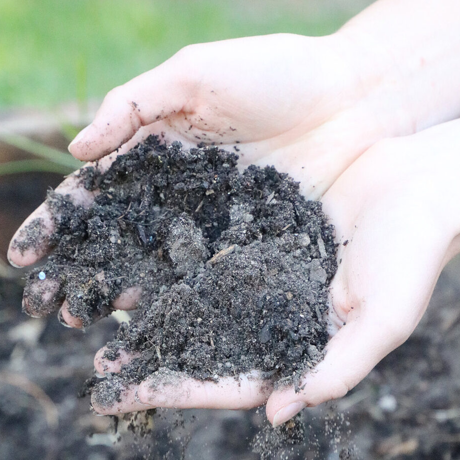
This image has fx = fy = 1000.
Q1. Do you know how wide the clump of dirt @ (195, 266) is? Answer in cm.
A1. roughly 11.4 centimeters

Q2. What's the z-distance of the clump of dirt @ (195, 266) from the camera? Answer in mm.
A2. roughly 414 millimeters

